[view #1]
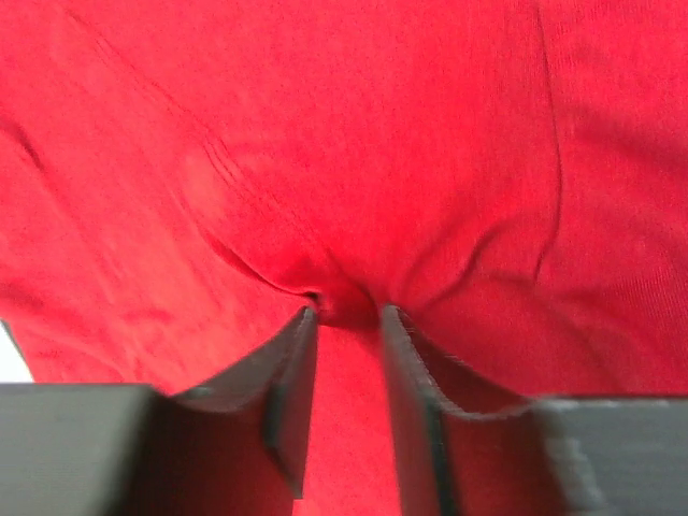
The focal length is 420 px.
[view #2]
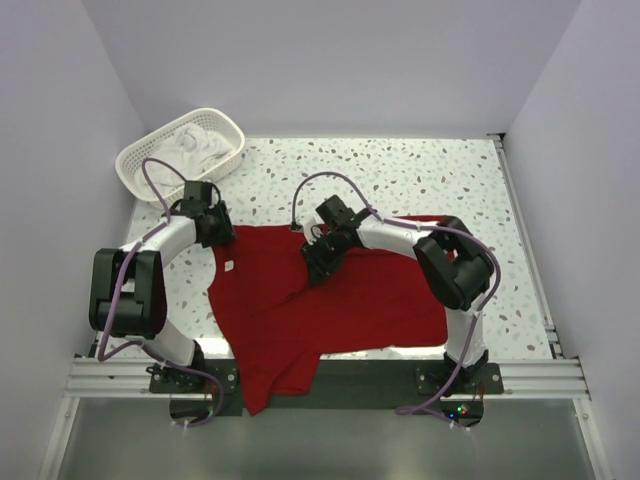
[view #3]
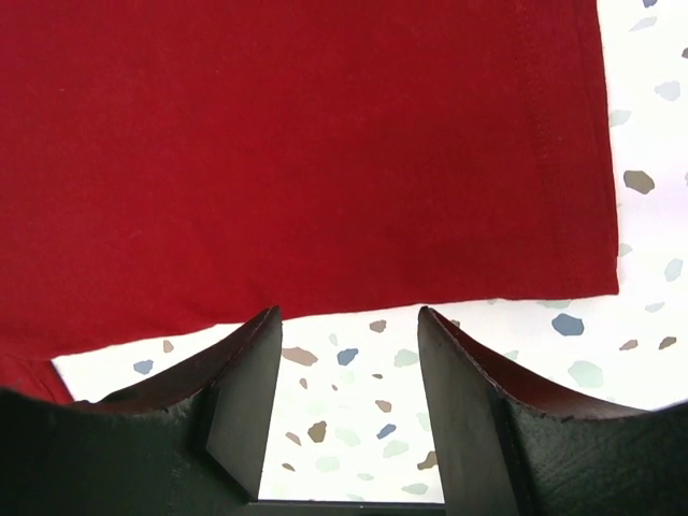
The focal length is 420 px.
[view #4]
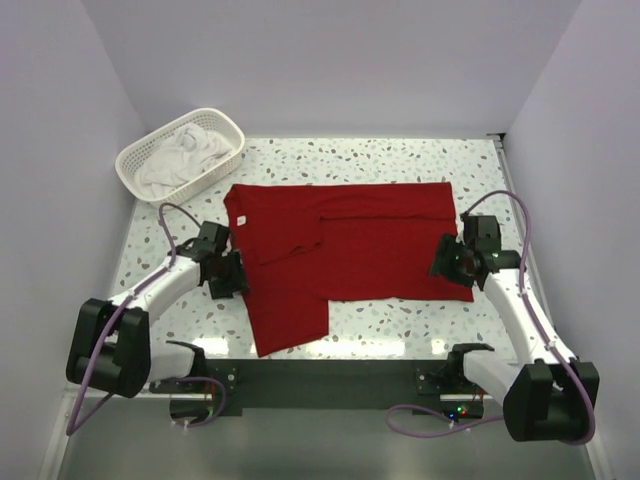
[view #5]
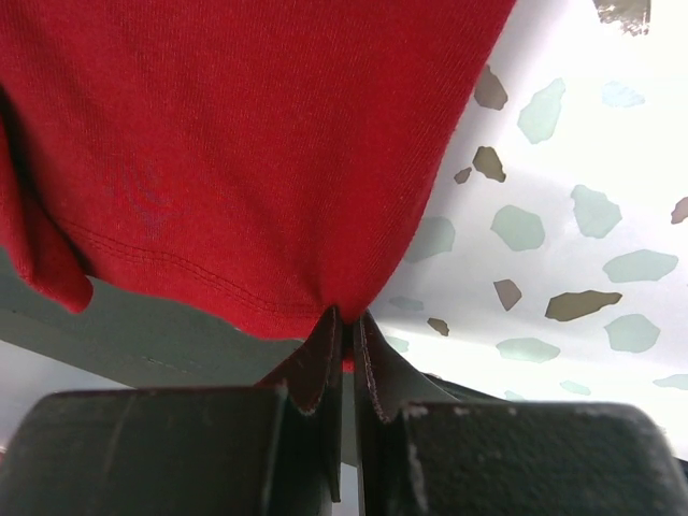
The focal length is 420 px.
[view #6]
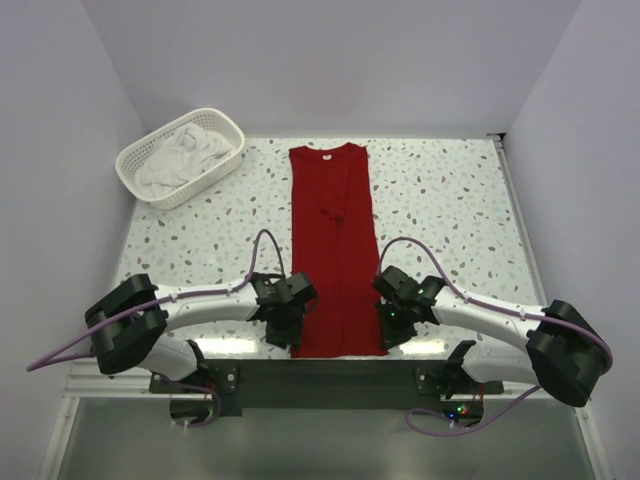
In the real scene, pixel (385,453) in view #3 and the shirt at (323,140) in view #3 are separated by 19.7 cm, point to point.
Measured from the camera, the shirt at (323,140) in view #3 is 20.5 cm away.
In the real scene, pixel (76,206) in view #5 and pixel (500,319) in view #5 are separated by 14.7 cm, point to point.
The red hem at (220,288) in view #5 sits 15.1 cm from the camera.
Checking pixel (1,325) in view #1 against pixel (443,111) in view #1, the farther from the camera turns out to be pixel (1,325) in view #1.
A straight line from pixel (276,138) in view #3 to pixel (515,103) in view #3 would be 11.1 cm long.
